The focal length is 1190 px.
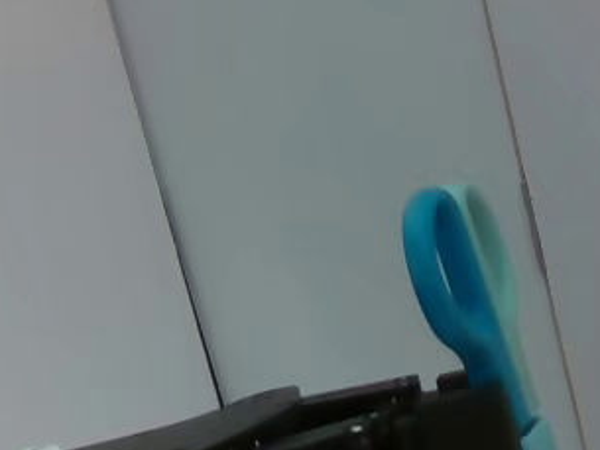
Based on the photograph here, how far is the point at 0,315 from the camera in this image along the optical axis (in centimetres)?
83.7

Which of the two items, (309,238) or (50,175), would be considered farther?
(50,175)

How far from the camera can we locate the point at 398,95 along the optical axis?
2.109 feet

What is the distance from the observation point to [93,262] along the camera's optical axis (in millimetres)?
879

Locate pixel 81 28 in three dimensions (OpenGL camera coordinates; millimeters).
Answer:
(-159, 143, -880)

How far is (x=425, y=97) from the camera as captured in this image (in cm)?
62.5

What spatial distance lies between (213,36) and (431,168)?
0.708 feet

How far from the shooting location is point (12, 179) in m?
0.846

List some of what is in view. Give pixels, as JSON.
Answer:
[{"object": "scissors", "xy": [477, 276]}]

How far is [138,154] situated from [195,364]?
0.169 meters

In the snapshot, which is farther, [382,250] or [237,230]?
[237,230]

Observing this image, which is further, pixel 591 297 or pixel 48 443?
pixel 48 443

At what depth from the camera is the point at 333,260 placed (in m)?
0.743

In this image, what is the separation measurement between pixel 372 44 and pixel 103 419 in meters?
0.382

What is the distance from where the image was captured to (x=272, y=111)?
75.1cm

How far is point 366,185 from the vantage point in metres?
0.690

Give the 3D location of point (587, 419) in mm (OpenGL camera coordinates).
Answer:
(143, -97, -590)

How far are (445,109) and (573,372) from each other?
0.148 metres
